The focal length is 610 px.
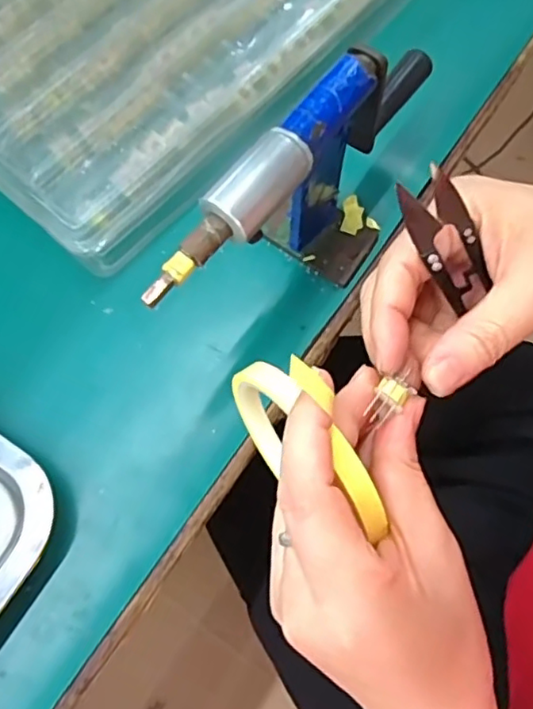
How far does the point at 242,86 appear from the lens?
1.210 ft

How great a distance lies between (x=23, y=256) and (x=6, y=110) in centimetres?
8.7

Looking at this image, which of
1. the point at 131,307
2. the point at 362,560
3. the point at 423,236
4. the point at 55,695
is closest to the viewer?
the point at 362,560

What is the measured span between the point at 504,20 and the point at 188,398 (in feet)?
1.26

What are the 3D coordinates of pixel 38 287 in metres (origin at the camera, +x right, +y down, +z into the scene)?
(-0.133, -0.040, 0.356)

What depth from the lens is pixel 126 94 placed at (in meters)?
0.36

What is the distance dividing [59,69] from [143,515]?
27.1 centimetres

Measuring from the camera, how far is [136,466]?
13.10 inches

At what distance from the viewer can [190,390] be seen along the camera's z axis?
34.0cm

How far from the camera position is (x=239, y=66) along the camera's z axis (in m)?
0.37

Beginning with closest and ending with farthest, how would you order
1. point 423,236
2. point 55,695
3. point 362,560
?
point 362,560 < point 423,236 < point 55,695

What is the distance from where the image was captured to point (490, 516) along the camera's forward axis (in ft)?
1.29

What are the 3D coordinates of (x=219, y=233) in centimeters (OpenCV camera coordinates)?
(-1.8, -4.8, 23.4)

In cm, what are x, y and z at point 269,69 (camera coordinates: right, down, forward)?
(0.2, -18.1, 37.3)

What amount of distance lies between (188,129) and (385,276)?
0.623 ft

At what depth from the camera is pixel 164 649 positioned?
95.3 centimetres

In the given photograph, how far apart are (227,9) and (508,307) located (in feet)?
0.93

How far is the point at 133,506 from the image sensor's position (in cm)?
32.7

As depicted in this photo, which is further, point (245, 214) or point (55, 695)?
point (55, 695)

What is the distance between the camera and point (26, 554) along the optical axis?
294 millimetres

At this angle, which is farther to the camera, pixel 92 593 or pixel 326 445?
pixel 92 593

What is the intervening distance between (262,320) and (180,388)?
0.06 metres
